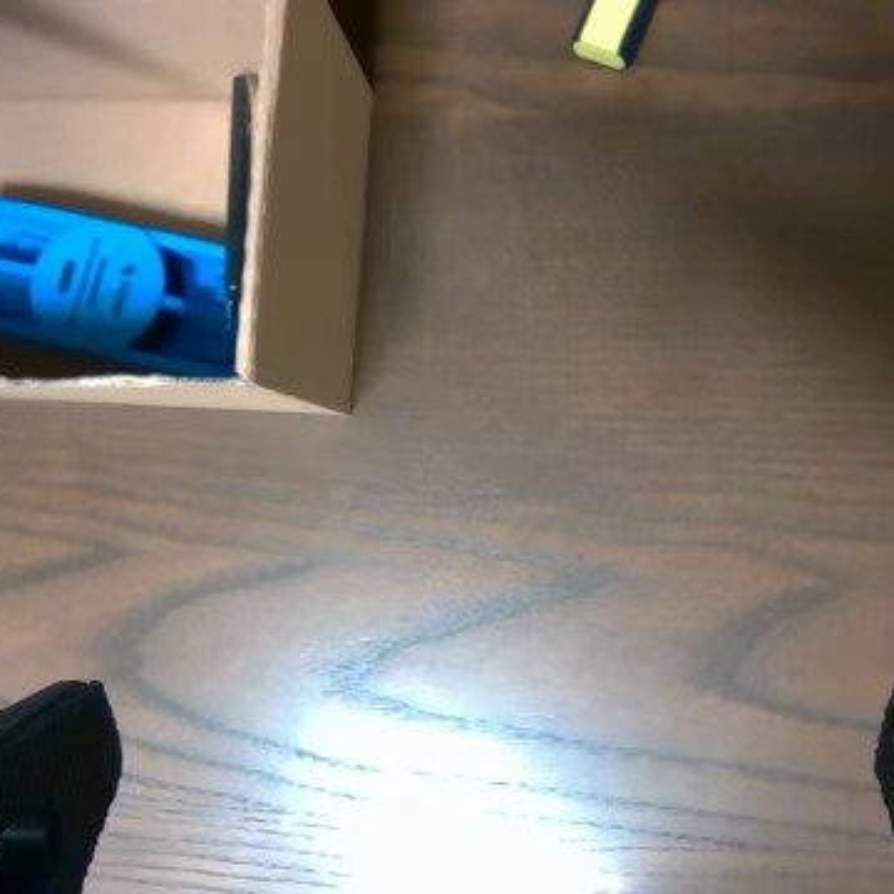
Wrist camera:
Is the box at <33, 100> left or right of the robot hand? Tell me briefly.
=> Left, as far as I can tell.
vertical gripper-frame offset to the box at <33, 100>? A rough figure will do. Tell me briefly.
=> Estimate: 6 centimeters up.
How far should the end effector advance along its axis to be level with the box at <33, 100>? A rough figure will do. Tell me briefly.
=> About 30 centimeters, forward only.
